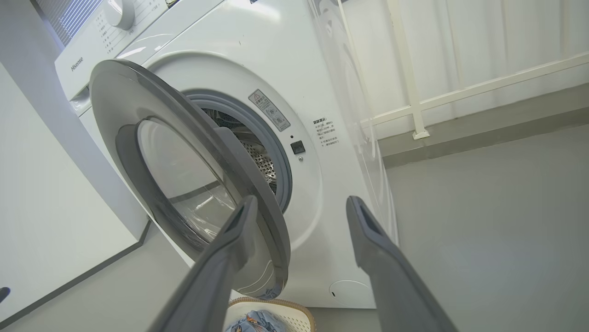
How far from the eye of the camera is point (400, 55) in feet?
2.874

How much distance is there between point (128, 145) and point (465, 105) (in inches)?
48.93

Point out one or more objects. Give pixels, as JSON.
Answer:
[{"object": "drum", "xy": [260, 158]}]

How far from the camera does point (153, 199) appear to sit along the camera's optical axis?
20.33 inches

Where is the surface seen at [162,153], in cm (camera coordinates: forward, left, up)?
(47.2, 27.3, 2.5)

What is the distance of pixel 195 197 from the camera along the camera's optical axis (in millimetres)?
525

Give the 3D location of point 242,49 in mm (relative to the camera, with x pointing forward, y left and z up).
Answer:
(320, 72, 167)

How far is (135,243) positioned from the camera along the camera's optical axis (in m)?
1.440

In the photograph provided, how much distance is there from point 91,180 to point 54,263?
597mm

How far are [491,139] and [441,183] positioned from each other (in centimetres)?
32.4

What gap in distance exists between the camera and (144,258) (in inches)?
50.70

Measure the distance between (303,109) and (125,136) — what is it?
1.114 ft

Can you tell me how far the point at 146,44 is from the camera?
37.3 cm

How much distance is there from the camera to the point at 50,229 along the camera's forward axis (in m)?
1.275

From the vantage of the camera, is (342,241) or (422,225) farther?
(422,225)

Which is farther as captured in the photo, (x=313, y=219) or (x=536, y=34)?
(x=536, y=34)

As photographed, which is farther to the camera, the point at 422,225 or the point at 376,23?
the point at 376,23

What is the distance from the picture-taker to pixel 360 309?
1.767 ft
